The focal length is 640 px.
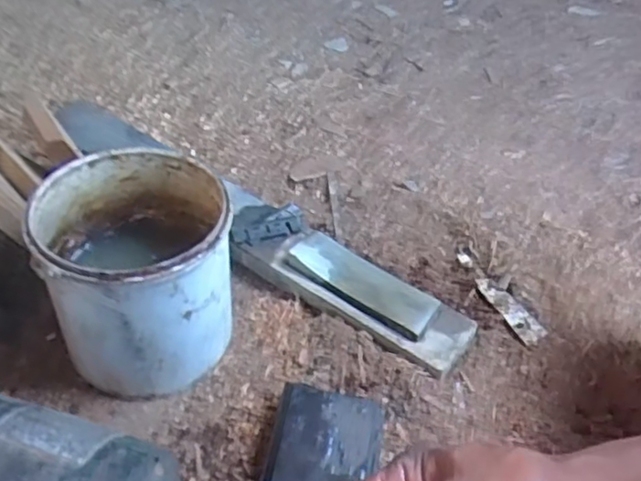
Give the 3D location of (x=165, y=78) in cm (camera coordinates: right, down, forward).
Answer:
(-26.2, -27.3, 107.6)

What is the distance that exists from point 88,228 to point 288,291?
228mm

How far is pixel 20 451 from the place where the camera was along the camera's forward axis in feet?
1.32

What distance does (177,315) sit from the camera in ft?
1.90

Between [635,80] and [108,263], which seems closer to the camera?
[108,263]

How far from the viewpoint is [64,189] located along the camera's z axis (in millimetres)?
628

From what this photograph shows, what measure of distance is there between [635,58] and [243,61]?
0.67 metres

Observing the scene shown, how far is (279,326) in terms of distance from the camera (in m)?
0.71

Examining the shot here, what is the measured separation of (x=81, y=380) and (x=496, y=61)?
854mm

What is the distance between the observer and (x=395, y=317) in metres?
0.68

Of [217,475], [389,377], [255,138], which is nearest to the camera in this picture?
[217,475]

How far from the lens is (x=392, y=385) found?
0.64 metres

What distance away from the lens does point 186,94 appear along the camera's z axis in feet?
3.43

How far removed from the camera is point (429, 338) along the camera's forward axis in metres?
0.66

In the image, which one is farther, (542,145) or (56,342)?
(542,145)

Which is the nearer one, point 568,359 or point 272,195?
point 568,359

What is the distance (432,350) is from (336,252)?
0.507 ft

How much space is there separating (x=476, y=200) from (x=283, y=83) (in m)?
0.41

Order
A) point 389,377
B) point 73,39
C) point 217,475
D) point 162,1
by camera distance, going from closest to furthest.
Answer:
point 217,475 → point 389,377 → point 73,39 → point 162,1

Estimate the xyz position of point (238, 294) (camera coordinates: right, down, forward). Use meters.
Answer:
(-0.097, 0.064, 0.753)

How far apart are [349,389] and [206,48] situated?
745 millimetres

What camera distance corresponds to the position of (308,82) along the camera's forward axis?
1.10 meters

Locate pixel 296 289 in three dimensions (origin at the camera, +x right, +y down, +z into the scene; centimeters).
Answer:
(-2.7, 5.5, 72.3)
